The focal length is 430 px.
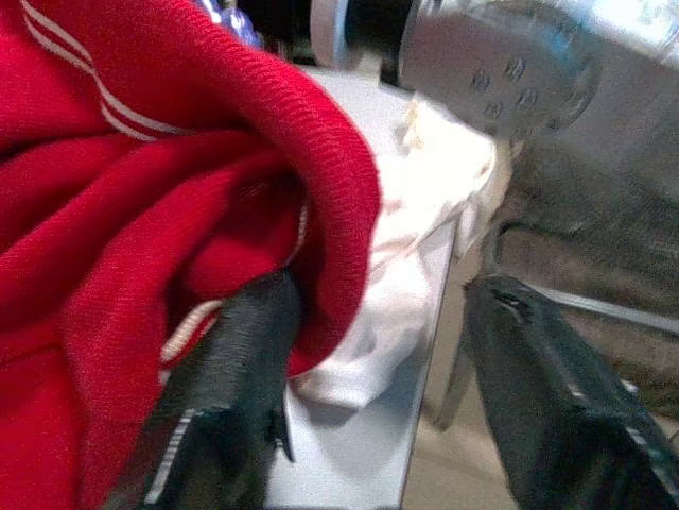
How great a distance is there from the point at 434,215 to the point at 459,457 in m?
0.688

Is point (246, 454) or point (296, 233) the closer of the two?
point (246, 454)

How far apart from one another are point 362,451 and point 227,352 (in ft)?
0.661

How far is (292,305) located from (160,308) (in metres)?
0.028

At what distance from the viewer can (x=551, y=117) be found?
142 millimetres

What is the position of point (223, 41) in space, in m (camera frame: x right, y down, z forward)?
(-0.021, -0.038, 0.076)

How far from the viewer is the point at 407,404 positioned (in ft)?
0.879

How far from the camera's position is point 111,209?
0.097 m

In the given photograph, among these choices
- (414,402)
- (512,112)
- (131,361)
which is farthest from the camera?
(414,402)

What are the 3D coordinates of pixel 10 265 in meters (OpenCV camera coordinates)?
(-0.079, 0.001, 0.100)

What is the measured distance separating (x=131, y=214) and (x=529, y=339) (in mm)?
87

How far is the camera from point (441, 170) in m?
0.432

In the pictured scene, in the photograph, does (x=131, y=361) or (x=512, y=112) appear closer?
(x=131, y=361)

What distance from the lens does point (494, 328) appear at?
3.31 inches

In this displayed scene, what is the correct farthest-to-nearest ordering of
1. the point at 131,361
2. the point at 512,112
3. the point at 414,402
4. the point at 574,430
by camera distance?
the point at 414,402, the point at 512,112, the point at 131,361, the point at 574,430

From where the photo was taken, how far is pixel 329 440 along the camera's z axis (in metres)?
0.245

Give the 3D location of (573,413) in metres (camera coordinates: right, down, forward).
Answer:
(0.032, 0.022, 0.060)

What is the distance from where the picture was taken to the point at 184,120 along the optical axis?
9.6cm

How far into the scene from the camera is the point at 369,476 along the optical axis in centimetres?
23.3

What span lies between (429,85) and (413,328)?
0.586 feet

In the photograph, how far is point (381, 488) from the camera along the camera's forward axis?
0.754 ft

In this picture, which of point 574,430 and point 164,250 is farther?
point 164,250

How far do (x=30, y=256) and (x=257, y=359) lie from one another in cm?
7.1
